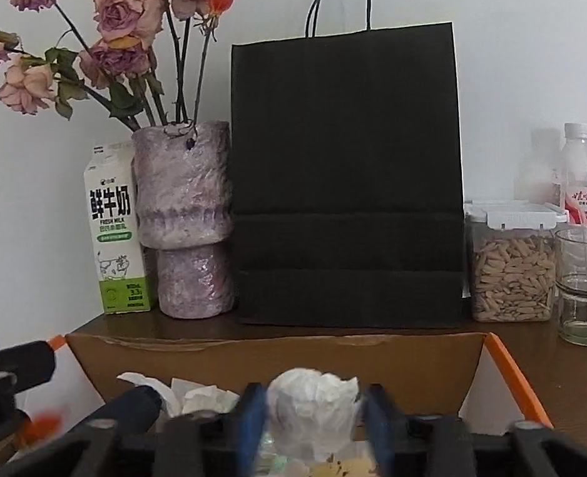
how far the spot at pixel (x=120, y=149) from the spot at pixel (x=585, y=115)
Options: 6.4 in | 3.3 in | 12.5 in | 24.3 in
24.3 in
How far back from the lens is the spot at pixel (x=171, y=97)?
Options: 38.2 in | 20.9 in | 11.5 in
20.9 in
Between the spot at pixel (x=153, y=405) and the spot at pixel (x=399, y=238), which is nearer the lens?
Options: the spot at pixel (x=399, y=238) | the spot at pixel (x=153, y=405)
the spot at pixel (x=153, y=405)
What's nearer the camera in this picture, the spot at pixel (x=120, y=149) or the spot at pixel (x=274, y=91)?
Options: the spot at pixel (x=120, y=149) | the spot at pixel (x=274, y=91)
the spot at pixel (x=274, y=91)
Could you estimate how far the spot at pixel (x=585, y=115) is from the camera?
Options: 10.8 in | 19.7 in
19.7 in
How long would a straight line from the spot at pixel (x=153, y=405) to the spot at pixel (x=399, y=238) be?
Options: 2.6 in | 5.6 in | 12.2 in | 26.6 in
12.2 in
